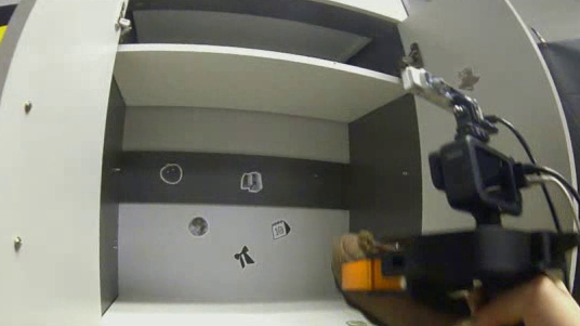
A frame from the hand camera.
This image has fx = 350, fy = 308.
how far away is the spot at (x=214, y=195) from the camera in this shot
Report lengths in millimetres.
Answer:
Around 695 mm
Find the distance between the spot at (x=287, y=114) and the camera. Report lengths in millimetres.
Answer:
Around 780 mm
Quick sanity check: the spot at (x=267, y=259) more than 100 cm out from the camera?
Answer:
No
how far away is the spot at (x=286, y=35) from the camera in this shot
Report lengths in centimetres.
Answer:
Around 74.2 cm
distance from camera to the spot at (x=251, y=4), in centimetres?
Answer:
Around 61.6 cm
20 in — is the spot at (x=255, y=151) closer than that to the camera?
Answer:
No
